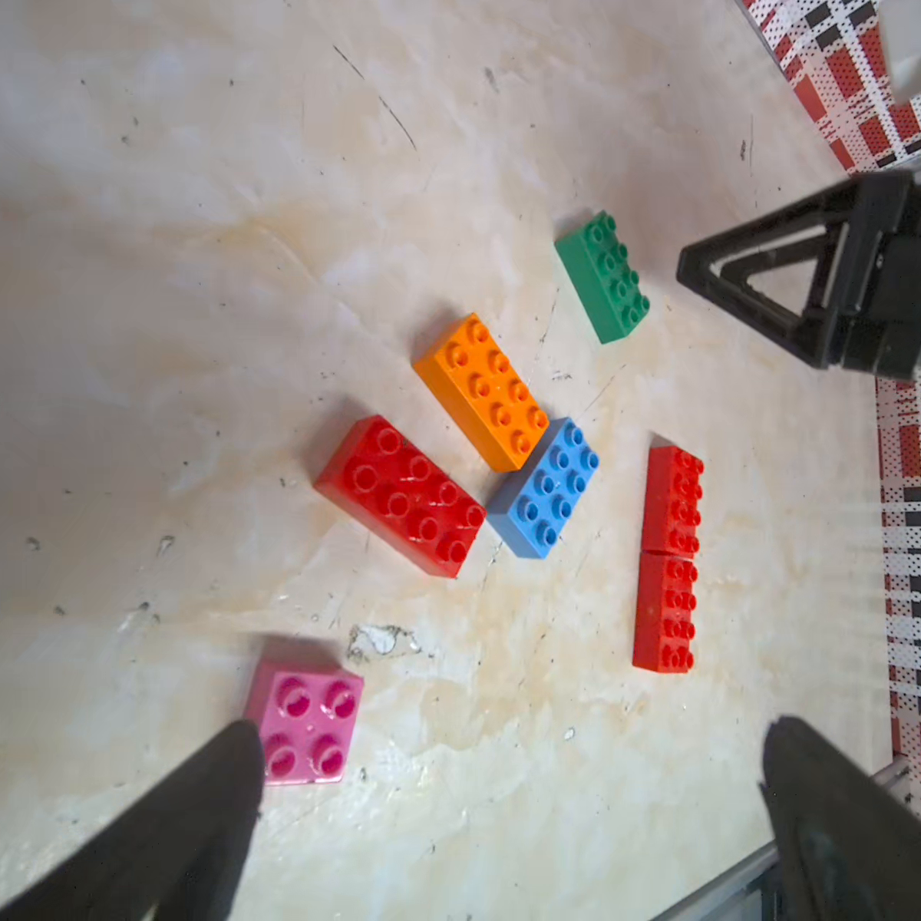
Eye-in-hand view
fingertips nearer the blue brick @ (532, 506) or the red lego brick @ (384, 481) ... The red lego brick
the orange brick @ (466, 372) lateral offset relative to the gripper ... 1.9 cm to the left
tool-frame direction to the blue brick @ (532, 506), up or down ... Down
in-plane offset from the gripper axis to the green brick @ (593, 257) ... 4.8 cm to the right, then 4.9 cm up
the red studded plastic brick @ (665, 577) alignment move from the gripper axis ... 9.3 cm to the right, then 11.2 cm down
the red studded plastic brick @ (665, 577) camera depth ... 30.8 cm
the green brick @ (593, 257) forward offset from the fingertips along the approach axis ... 24.7 cm
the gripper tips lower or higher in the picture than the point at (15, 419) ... Lower
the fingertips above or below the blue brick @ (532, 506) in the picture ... Below
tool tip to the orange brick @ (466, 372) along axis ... 15.3 cm
